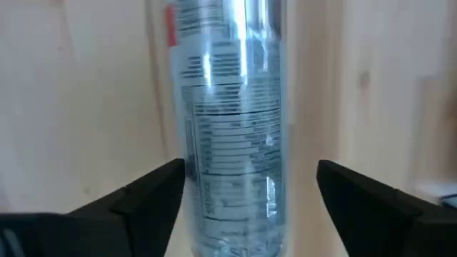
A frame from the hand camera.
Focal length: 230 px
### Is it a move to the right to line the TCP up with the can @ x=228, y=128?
no

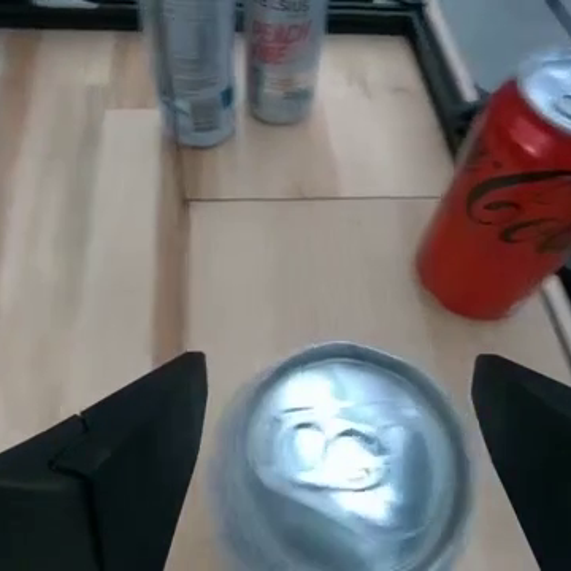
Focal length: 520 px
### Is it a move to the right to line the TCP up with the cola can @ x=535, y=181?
yes

